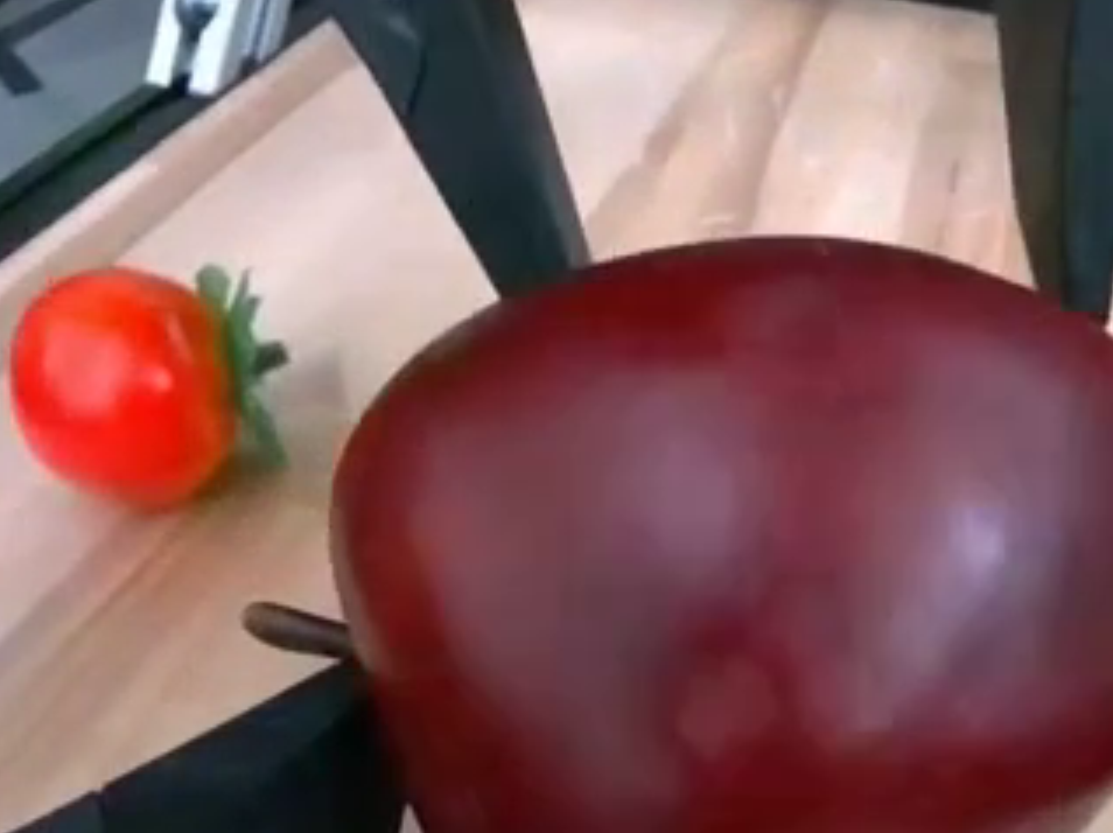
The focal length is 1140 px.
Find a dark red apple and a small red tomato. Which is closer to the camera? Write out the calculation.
Dark red apple: at (782, 568), depth: about 7.9 cm
Small red tomato: at (138, 351), depth: about 15.2 cm
Comparison: 7.9 < 15.2
Answer: dark red apple
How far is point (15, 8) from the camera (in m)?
2.005
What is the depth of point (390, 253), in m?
0.218
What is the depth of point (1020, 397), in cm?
8.8
